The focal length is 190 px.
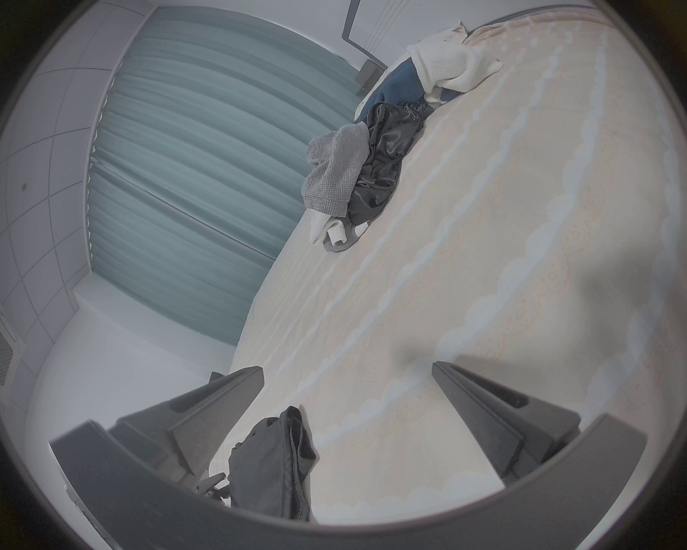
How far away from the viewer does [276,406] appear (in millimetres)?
267

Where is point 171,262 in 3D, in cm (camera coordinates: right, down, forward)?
(-181.3, -13.6, 152.6)

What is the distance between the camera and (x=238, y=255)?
162.5 cm

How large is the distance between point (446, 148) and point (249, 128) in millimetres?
1509

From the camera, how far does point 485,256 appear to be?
107 millimetres

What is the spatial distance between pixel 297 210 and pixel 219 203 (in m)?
0.681

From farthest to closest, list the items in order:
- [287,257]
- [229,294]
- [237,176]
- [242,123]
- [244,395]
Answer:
[229,294]
[237,176]
[242,123]
[287,257]
[244,395]

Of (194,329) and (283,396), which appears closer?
(283,396)

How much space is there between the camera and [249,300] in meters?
1.936

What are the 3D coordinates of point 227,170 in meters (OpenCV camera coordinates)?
(-0.913, -0.830, 1.200)

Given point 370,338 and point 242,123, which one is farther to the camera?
point 242,123

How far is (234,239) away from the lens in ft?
5.035

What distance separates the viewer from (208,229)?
143.3cm

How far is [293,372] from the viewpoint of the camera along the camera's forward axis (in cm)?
27.2

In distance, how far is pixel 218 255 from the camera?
5.215 ft

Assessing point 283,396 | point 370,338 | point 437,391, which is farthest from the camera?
point 283,396

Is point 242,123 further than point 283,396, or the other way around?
point 242,123

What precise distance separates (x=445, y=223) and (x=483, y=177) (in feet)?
0.184

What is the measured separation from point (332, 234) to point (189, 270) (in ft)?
6.827

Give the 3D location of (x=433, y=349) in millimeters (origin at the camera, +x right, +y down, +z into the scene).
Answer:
(61, 50, 112)

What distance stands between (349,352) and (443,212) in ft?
0.548

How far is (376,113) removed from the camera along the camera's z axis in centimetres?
26.5

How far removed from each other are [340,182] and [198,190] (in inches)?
65.71
